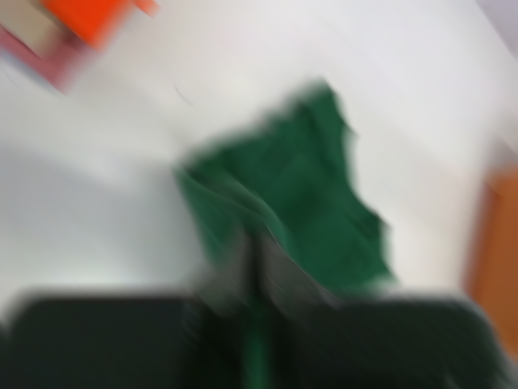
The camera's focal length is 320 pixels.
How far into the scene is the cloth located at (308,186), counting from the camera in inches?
Approx. 15 in

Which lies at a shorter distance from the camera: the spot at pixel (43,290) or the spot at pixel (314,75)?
The spot at pixel (43,290)

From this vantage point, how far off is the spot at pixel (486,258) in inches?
Approx. 22 in

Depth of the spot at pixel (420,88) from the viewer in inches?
Approx. 19 in

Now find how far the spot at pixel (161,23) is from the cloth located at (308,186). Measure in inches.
Approx. 9 in

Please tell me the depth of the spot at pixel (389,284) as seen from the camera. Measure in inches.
Approx. 18 in

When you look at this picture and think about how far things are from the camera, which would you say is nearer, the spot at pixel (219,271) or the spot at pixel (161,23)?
The spot at pixel (219,271)

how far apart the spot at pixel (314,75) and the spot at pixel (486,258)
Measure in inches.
Approx. 18 in

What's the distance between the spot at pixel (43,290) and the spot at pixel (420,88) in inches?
Approx. 21 in

